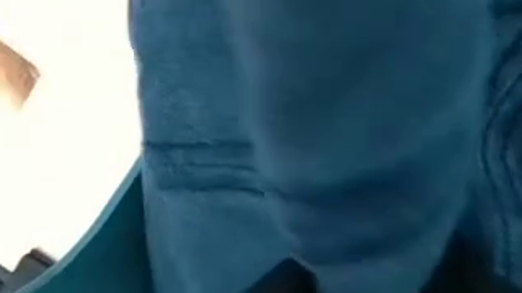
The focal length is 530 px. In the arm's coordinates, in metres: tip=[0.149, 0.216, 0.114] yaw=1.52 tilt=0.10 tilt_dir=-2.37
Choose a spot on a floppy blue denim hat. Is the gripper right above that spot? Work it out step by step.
Floppy blue denim hat: pixel (517, 69)
Spot straight below the gripper: (371, 273)
Offset right in the picture ≈ 0.030 m
Offset up in the picture ≈ 0.040 m
Picture right, in the arm's axes = (cos(yaw), sin(yaw)) = (cos(1.52), sin(1.52)) = (0.051, 0.999)
Picture up, in the arm's axes = (-sin(yaw), cos(yaw)) = (-0.999, 0.051)
Move = offset right × picture right + offset up × picture up = 0.030 × (0.051, 0.999) + 0.040 × (-0.999, 0.051) = (-0.038, 0.032) m
Goal = tip + move = (0.149, 0.216) + (-0.038, 0.032) = (0.111, 0.248) m
Length of the move = √((-0.038)² + 0.032²) = 0.050 m
Lined up (within 0.02 m)? 0.050 ≥ 0.02, so no
